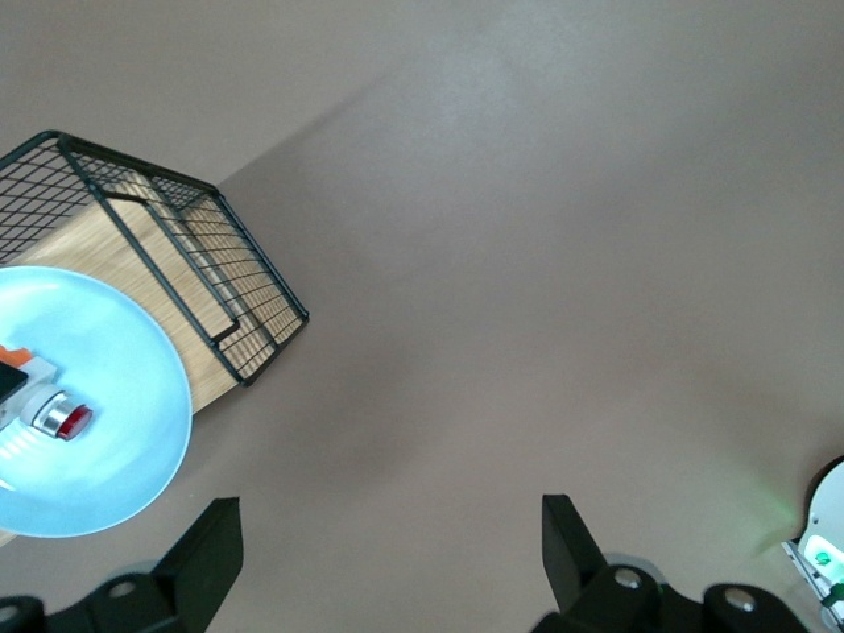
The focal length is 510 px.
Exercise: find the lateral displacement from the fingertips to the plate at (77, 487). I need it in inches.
left by 9.1 inches
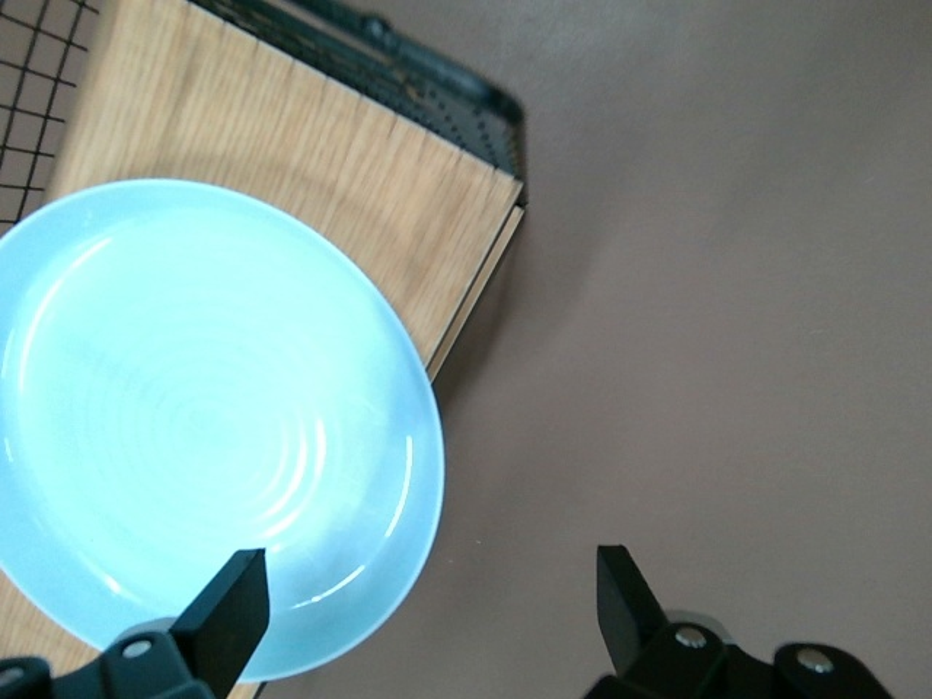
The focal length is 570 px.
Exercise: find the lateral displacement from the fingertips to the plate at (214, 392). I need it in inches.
left by 3.2 inches
